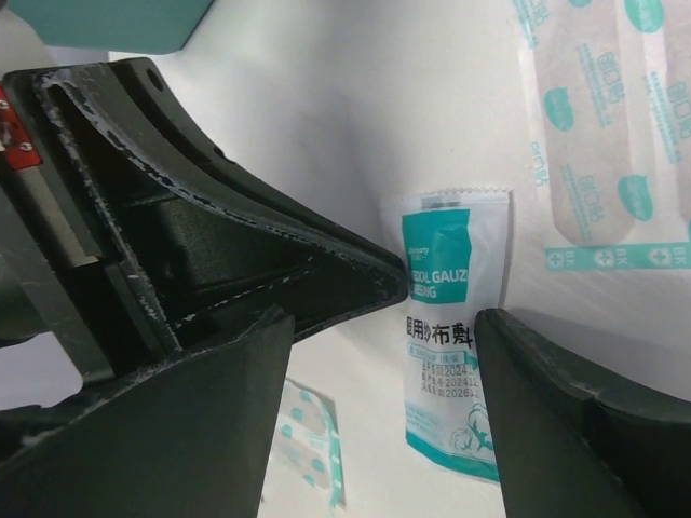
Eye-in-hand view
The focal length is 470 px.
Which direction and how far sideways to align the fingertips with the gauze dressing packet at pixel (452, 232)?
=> Right 0.023 metres
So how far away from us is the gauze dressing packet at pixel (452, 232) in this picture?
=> Around 0.156 metres
